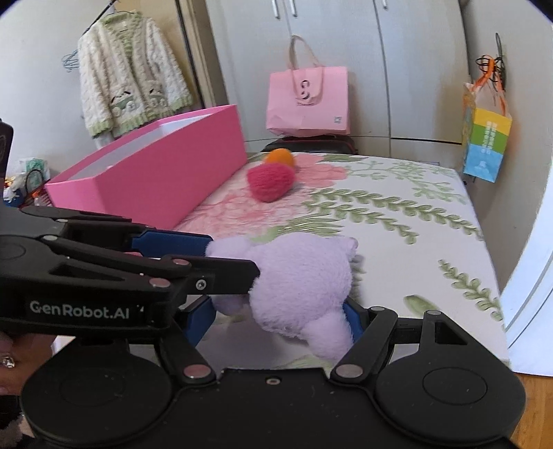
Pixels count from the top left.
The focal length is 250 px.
Tell me how far into the scene pixel <159, 257> sits, measured from the camera. Reply in plain English.
Somewhere near 162 millimetres.
Which one is more in the foreground, pixel <325, 200> or pixel <173, 40>? Reply in plain English.
Pixel <325, 200>, it seems.
Let me know the depth of pixel <404, 213>. Reply in plain English.
The camera is 253 millimetres from pixel <404, 213>.
which is deeper pixel <494, 236> or pixel <341, 311>
Reply in plain English.
The farther one is pixel <494, 236>.
How far from the camera would you say pixel <484, 311> is? Reply in plain English.
Roughly 140 millimetres from the viewpoint.
